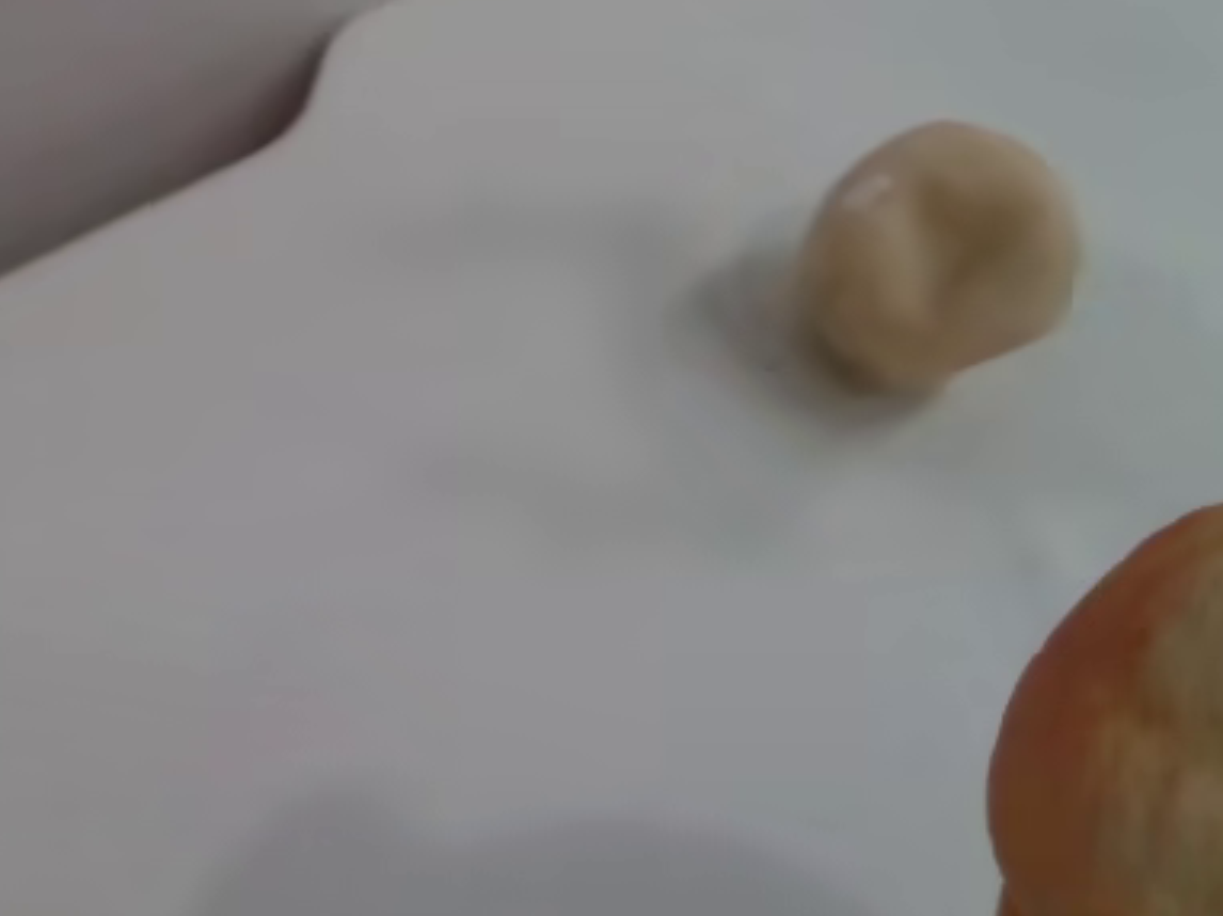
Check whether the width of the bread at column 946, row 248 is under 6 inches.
yes

